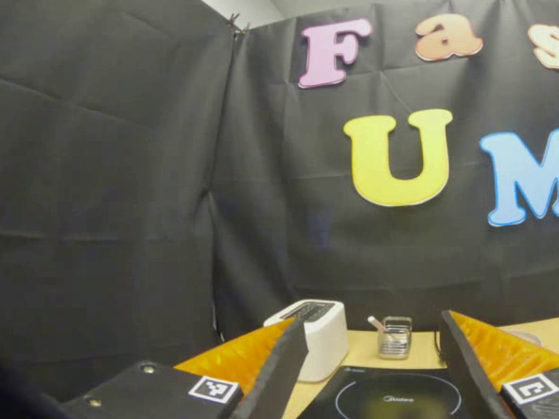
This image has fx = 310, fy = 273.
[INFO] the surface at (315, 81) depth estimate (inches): 42.2
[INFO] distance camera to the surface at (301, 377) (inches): 23.1
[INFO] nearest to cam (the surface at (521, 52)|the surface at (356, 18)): surface at (521, 52)
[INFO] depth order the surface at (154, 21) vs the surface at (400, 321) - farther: surface at (154, 21)
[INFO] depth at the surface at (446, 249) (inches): 32.3
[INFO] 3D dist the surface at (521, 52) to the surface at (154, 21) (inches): 55.4
